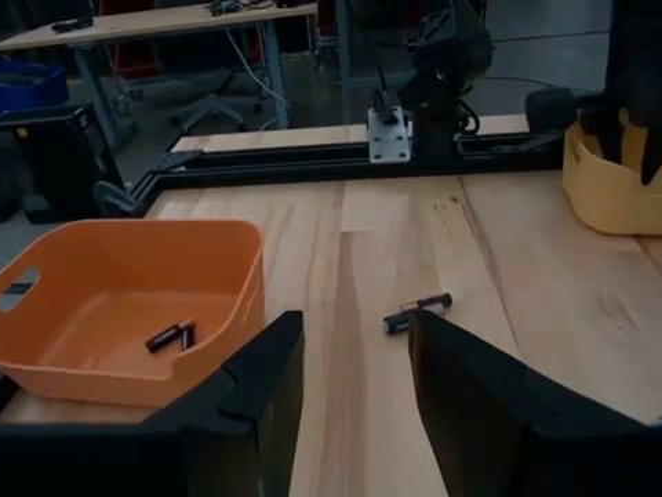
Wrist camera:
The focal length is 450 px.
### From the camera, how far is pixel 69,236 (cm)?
Approx. 38.1 cm.

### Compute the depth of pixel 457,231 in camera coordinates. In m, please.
Approx. 0.462 m.

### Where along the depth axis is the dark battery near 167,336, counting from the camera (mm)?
Approx. 361 mm.

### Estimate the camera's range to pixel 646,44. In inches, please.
Approx. 14.5 in.

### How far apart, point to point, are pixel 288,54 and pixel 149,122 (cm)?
Approx. 129.2 cm.

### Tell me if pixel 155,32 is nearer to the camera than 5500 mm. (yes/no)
Yes.

